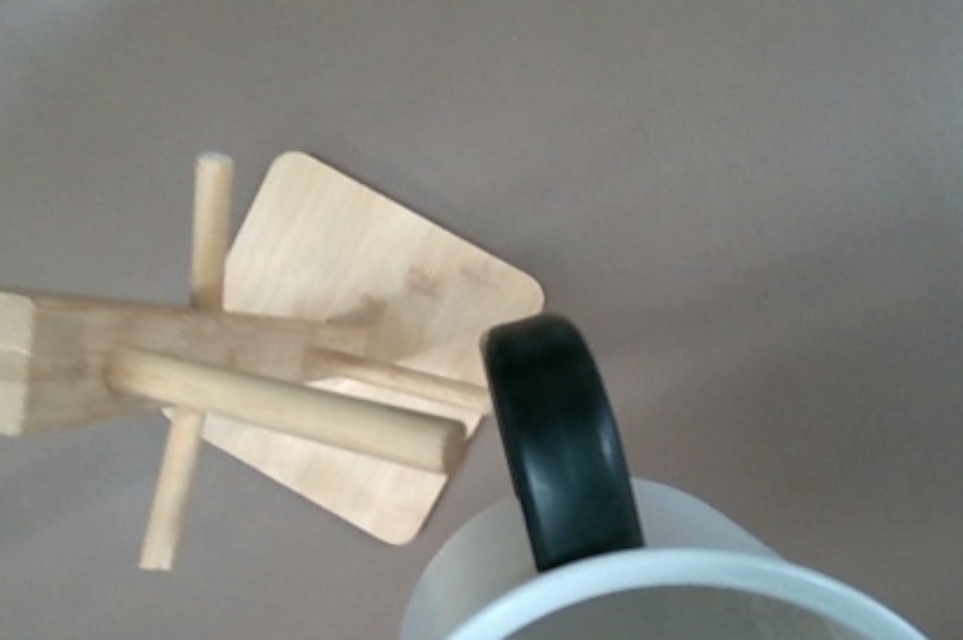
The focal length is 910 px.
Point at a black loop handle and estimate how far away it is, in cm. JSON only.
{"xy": [559, 435], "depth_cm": 12.4}
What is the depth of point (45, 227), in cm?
50.1
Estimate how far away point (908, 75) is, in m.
0.443
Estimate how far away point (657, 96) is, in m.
0.457
